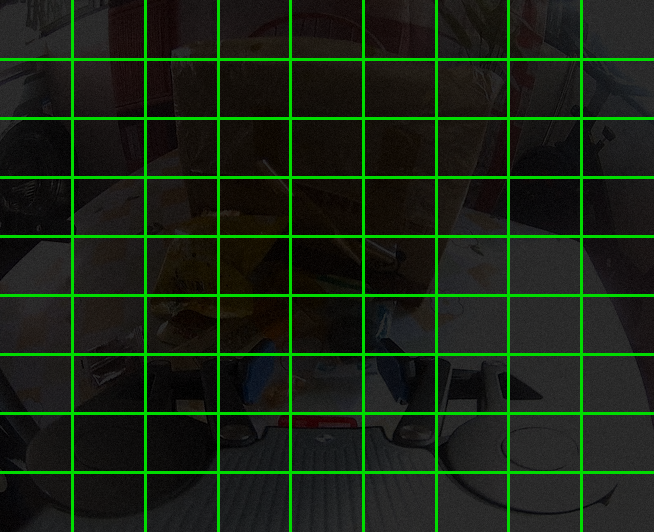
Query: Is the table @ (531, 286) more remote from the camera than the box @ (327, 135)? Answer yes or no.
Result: yes
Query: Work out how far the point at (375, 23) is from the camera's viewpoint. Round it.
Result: 56 cm
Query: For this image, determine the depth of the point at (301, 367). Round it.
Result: 24 cm
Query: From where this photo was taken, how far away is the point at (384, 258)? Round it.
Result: 21 cm
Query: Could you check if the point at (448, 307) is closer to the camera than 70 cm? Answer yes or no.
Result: yes
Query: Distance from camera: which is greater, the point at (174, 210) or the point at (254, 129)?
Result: the point at (174, 210)
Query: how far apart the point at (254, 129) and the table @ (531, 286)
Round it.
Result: 38 cm
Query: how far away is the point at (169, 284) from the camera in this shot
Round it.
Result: 25 cm
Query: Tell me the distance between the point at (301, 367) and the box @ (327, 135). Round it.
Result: 18 cm
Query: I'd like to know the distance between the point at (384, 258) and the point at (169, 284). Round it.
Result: 19 cm
